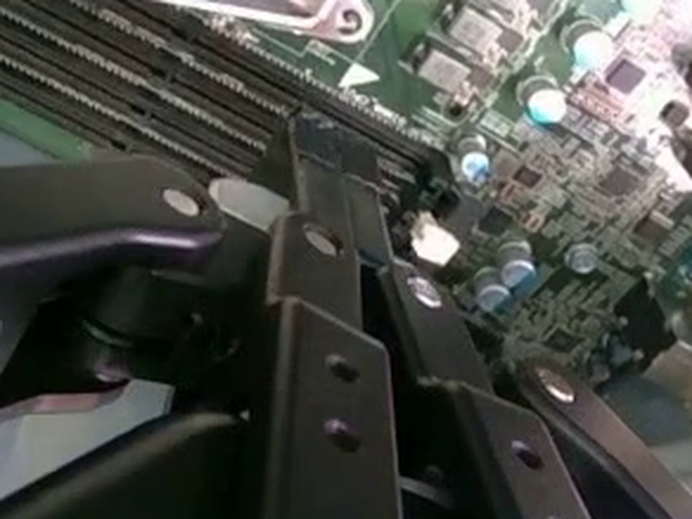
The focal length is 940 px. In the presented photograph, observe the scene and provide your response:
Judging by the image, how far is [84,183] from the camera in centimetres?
10.3

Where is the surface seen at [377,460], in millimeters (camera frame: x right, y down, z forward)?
(3, 17, 83)

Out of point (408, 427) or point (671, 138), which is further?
point (671, 138)

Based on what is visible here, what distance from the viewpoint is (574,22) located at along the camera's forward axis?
0.662 ft

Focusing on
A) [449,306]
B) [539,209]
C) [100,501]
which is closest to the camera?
[100,501]

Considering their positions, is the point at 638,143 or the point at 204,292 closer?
the point at 204,292

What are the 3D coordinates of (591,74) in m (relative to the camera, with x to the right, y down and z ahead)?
(0.053, -0.040, 0.209)

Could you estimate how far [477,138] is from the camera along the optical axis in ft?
0.712

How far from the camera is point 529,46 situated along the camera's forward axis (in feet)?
0.671

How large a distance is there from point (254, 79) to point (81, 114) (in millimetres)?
40

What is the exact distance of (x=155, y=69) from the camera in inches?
7.93

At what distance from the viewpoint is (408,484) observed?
0.311ft

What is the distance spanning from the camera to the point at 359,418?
8.7 cm

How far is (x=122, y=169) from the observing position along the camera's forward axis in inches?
4.32

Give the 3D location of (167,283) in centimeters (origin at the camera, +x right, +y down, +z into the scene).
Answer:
(-2.0, 0.3, 10.5)

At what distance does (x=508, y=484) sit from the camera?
88 mm

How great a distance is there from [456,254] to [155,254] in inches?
5.50

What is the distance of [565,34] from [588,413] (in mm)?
108

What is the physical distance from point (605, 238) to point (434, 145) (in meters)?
0.050

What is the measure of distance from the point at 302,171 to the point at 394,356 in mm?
39

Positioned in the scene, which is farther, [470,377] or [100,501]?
[470,377]

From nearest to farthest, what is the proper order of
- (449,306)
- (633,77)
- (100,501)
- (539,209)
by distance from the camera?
(100,501) → (449,306) → (633,77) → (539,209)
